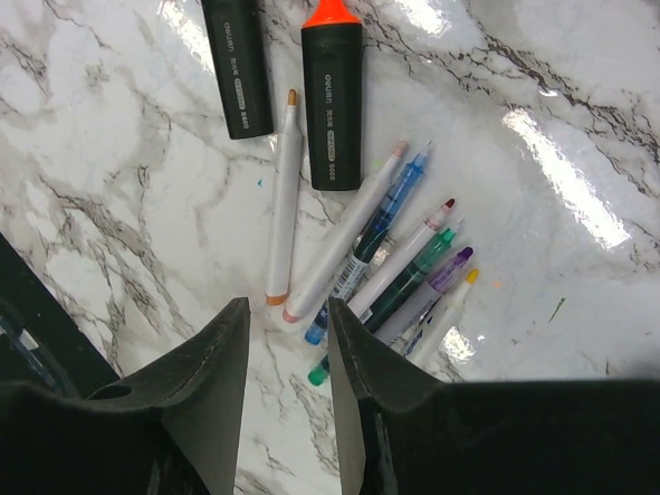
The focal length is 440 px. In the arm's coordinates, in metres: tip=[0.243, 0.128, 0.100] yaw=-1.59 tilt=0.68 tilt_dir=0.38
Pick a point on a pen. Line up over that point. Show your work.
Pen: at (375, 231)
Where the gripper would land: (339, 252)
Error right in the picture ≈ 0.018 m
Error up in the picture ≈ 0.011 m
Picture right, in the arm's axes = (cos(yaw), sin(yaw)) = (cos(-1.59), sin(-1.59)) = (-0.019, -1.000)
Picture up, in the arm's axes = (-sin(yaw), cos(yaw)) = (1.000, -0.019)
Move = error right × picture right + error up × picture up = 0.018 × (-0.019, -1.000) + 0.011 × (1.000, -0.019) = (0.011, -0.018) m
New position = tip + move = (0.243, 0.128) + (0.011, -0.018) = (0.254, 0.110) m
Length of the move = √(0.011² + (-0.018)²) = 0.021 m
Lined up to begin with (within 0.02 m)? 0.021 ≥ 0.02, so no
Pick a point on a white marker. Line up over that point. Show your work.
White marker: at (288, 135)
Where the gripper would land: (339, 252)
Error right in the picture ≈ -0.026 m
Error up in the picture ≈ 0.057 m
Picture right, in the arm's axes = (cos(yaw), sin(yaw)) = (cos(-1.59), sin(-1.59)) = (-0.019, -1.000)
Picture up, in the arm's axes = (-sin(yaw), cos(yaw)) = (1.000, -0.019)
Move = error right × picture right + error up × picture up = -0.026 × (-0.019, -1.000) + 0.057 × (1.000, -0.019) = (0.057, 0.025) m
New position = tip + move = (0.243, 0.128) + (0.057, 0.025) = (0.300, 0.153) m
Length of the move = √(0.057² + 0.025²) = 0.062 m
Lined up to begin with (within 0.02 m)? 0.062 ≥ 0.02, so no
